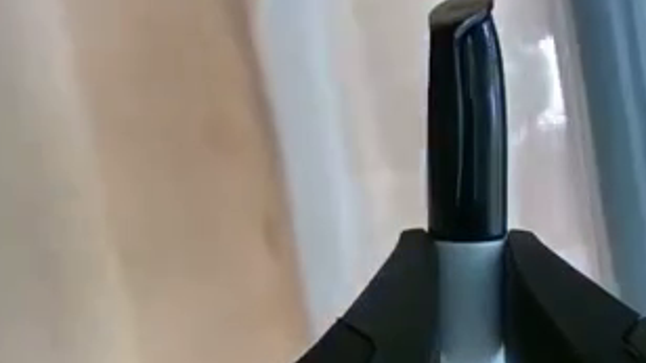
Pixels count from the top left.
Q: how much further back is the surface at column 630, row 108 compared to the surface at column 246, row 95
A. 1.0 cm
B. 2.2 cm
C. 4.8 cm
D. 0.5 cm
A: C
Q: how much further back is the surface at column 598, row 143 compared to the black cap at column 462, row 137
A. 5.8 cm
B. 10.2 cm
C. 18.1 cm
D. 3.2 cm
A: C
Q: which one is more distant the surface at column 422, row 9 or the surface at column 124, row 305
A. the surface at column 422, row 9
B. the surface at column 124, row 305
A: A
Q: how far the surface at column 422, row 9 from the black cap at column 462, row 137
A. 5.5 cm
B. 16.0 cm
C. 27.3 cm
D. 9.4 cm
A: B
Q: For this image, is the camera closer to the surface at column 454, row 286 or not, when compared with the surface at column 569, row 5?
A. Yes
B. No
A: A
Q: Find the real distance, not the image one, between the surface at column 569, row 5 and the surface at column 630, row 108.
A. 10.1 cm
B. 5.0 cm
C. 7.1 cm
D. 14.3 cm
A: B
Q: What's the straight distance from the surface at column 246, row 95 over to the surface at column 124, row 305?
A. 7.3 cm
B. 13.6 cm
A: A
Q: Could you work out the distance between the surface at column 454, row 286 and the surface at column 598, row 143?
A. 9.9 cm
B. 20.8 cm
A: B
